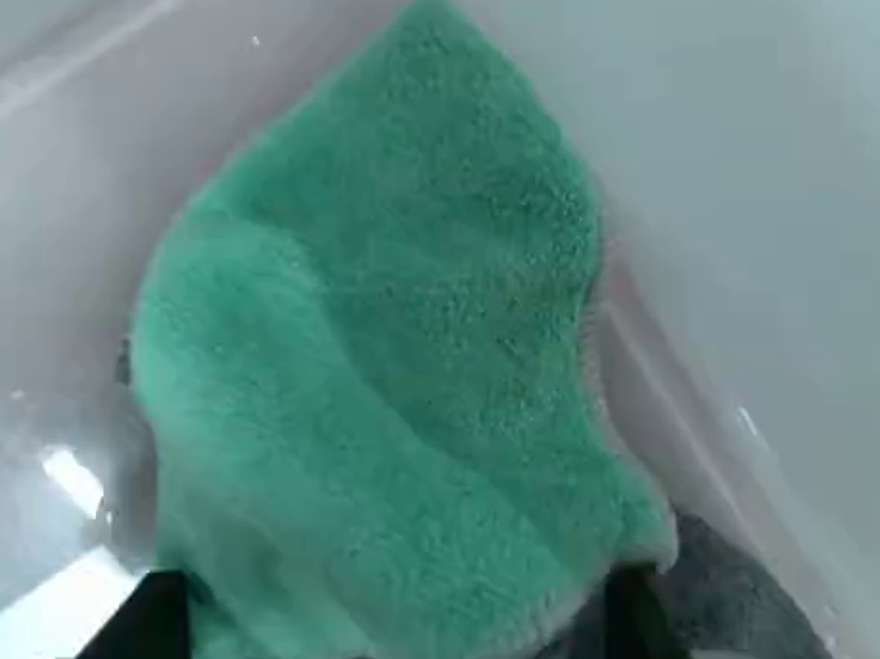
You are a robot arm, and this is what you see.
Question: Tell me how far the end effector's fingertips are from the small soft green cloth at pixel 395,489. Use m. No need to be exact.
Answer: The separation between the fingertips and the small soft green cloth at pixel 395,489 measures 0.04 m.

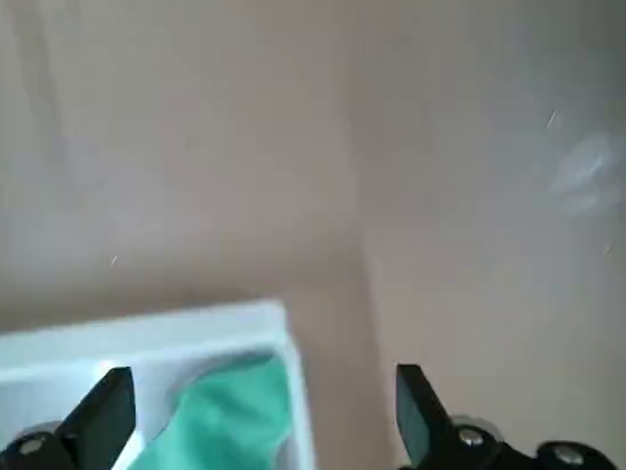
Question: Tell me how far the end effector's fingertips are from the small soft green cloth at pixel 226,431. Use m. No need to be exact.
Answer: The separation between the fingertips and the small soft green cloth at pixel 226,431 measures 0.20 m.

